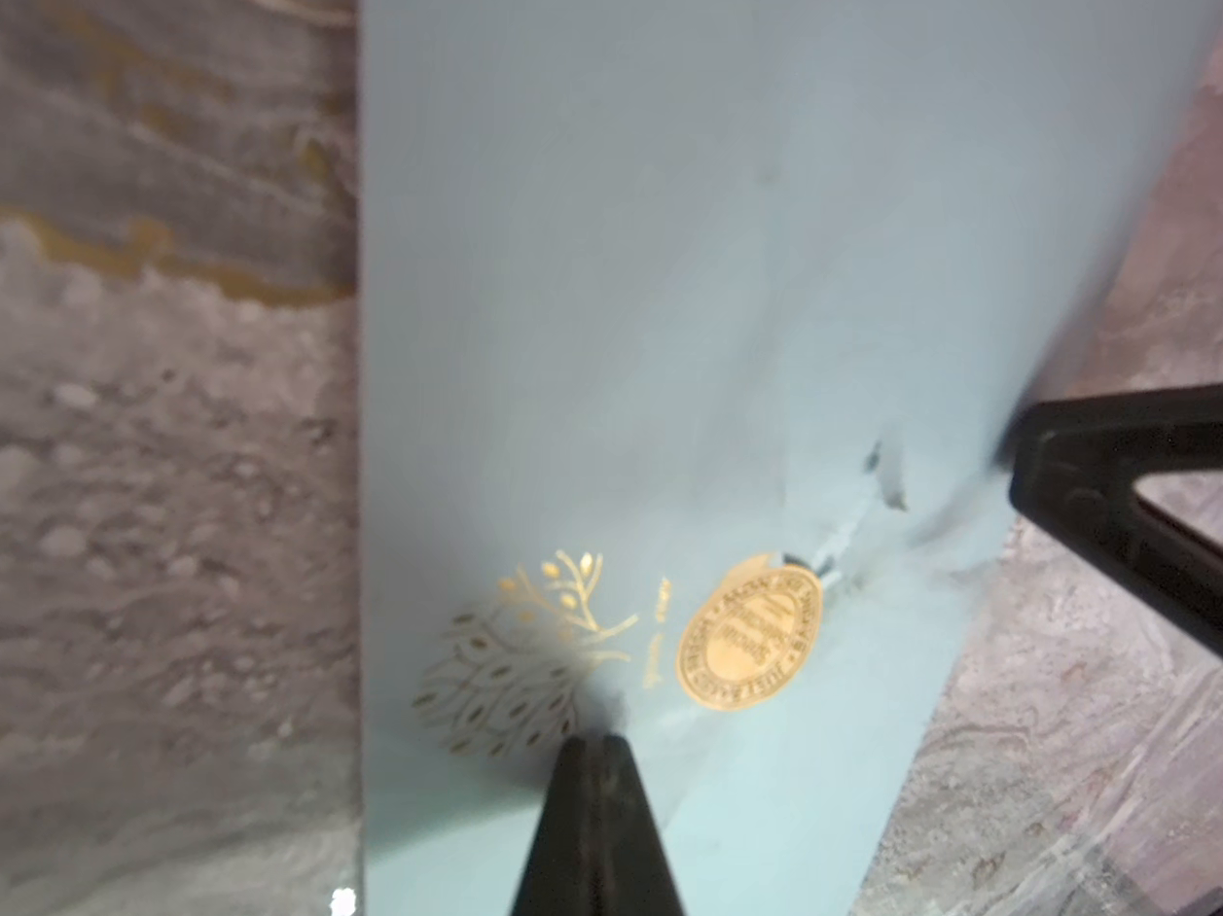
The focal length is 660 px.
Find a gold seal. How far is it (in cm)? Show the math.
Position in the image: (749, 635)
Edges: (697, 701), (807, 570)
Span in the image = sqrt((807 - 697)^2 + (701 - 570)^2) = 171 px
Actual span ≈ 2.6 cm
Distance = focal length * actual span / span in the image = 660 * 2.6 / 171 = 10.0 cm
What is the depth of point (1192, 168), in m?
0.099
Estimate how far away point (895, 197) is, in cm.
7.6
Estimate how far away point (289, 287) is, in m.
0.057
